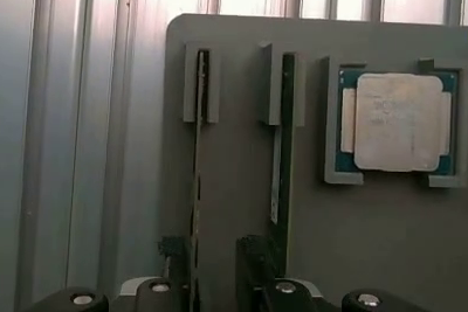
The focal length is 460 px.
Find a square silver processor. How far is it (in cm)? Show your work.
Position in the image: (398, 131)
Edge pixels: (399, 74), (399, 171)
Span in the image = 171 - 74 = 97 px
True span: about 4.3 cm
Depth = focal length * true span / span in the image = 460 * 4.3 / 97 = 20.4 cm
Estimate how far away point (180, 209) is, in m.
0.216
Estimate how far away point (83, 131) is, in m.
0.222
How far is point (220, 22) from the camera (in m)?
0.217
